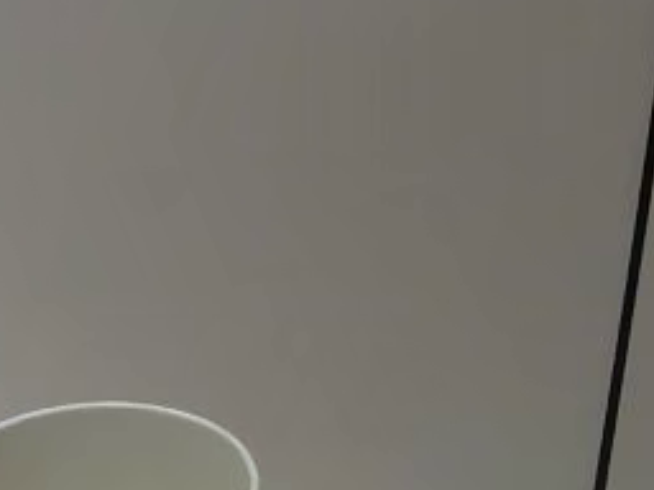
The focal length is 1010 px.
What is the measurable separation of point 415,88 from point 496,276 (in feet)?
0.26

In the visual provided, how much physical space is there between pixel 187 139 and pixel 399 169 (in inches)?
3.25

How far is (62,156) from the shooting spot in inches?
15.77

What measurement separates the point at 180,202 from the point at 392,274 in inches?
3.47

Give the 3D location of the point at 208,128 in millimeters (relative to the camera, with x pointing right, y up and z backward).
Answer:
(-46, 45, -385)

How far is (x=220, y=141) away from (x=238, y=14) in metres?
0.05

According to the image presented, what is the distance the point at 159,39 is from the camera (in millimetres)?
377

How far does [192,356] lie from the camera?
0.42 metres

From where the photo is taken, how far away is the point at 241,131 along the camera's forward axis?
0.38 metres

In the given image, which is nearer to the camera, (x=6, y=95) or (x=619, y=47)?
(x=619, y=47)

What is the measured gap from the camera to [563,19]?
0.35 metres

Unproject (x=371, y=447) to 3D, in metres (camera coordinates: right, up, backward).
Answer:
(0.018, -0.085, -0.421)

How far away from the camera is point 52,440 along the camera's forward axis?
0.977 feet

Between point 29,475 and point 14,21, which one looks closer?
point 29,475

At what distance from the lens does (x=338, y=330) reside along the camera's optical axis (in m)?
0.41

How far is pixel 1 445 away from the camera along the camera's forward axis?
28.6cm

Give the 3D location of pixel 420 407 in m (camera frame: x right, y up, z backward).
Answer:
(0.037, -0.066, -0.410)

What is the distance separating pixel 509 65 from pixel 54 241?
0.642 feet

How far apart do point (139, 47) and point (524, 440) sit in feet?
0.71

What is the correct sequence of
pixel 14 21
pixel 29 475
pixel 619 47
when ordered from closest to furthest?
pixel 29 475, pixel 619 47, pixel 14 21

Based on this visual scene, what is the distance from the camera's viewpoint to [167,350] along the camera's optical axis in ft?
1.39

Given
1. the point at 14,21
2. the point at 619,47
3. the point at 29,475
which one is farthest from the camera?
the point at 14,21
